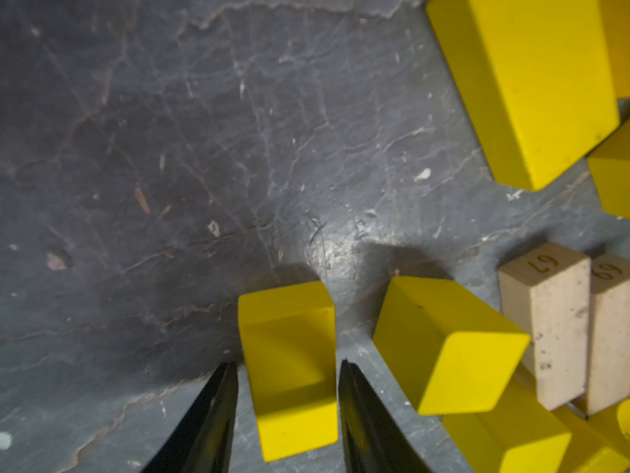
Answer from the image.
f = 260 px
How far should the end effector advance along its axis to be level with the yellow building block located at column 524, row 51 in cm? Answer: approx. 1.4 centimeters
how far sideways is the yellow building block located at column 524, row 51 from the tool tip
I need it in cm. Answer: 5.9 centimeters right
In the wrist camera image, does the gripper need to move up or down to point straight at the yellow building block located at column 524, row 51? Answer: up
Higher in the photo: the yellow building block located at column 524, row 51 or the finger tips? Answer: the yellow building block located at column 524, row 51
